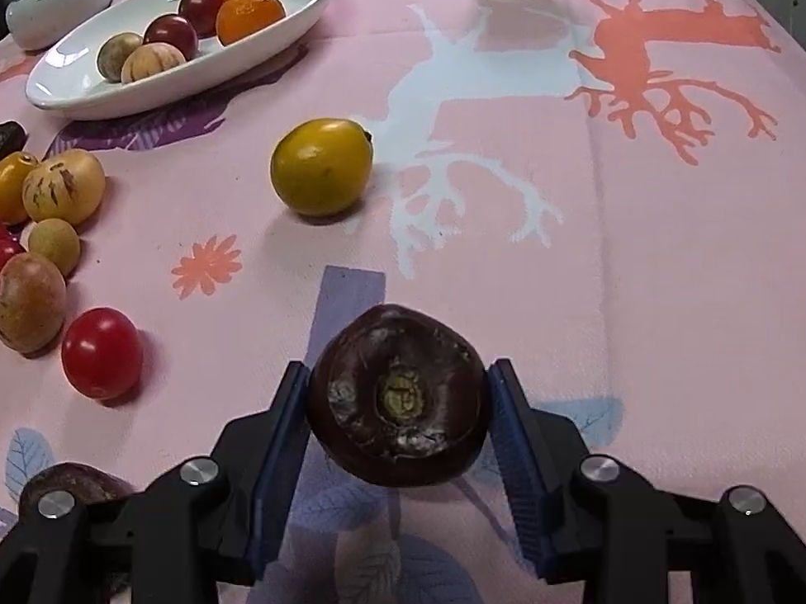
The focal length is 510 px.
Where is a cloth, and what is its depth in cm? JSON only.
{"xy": [622, 181], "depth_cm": 19.2}
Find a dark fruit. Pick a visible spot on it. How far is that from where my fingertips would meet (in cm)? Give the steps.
Where the fingertips would meet: pixel (407, 386), depth ≈ 12.9 cm
Dark fruit: pixel (397, 394), depth ≈ 10.5 cm
Forward = object depth - fingertip depth = 10.5 - 12.9 = -2.4 cm
Right of the fingertips ≈ -0.2 cm
Down from the fingertips ≈ -0.5 cm
Straight-line distance = sqrt(forward^2 + right^2 + down^2) = sqrt((-2.4)^2 + (-0.2)^2 + (-0.5)^2) = 2.5 cm
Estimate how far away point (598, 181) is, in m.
0.195
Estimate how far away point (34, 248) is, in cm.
18.7
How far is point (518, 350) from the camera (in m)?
0.153
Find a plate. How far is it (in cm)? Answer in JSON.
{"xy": [67, 85], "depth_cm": 32.4}
